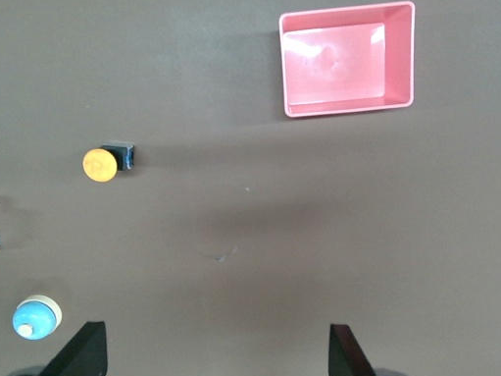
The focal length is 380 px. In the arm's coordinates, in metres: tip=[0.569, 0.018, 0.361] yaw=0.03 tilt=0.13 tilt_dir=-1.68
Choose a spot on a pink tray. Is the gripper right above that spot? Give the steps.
Pink tray: at (347, 57)
Spot straight below the gripper: (240, 175)
Gap right in the picture ≈ 0.137 m
Gap up in the picture ≈ 0.151 m
Picture right, in the arm's axes = (cos(yaw), sin(yaw)) = (cos(0.03), sin(0.03)) = (1.000, 0.030)
Picture up, in the arm's axes = (-sin(yaw), cos(yaw)) = (-0.030, 1.000)
Move = gap right · picture right + gap up · picture up = 0.137 · (1.000, 0.030) + 0.151 · (-0.030, 1.000) = (0.132, 0.155) m
New position = tip + move = (0.569, 0.018) + (0.132, 0.155) = (0.701, 0.173) m
Length of the move = √(0.132² + 0.155²) = 0.204 m
Lined up (within 0.02 m)? 0.204 ≥ 0.02, so no
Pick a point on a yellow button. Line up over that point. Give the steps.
Yellow button: at (99, 162)
Spot straight below the gripper: (240, 175)
Gap right in the picture ≈ -0.159 m
Gap up in the picture ≈ 0.033 m
Picture right, in the arm's axes = (cos(yaw), sin(yaw)) = (cos(0.03), sin(0.03)) = (1.000, 0.030)
Picture up, in the arm's axes = (-sin(yaw), cos(yaw)) = (-0.030, 1.000)
Move = gap right · picture right + gap up · picture up = -0.159 · (1.000, 0.030) + 0.033 · (-0.030, 1.000) = (-0.160, 0.028) m
New position = tip + move = (0.569, 0.018) + (-0.160, 0.028) = (0.409, 0.046) m
Length of the move = √((-0.160)² + 0.028²) = 0.162 m
Lined up before moving (within 0.02 m)? 0.162 ≥ 0.02, so no
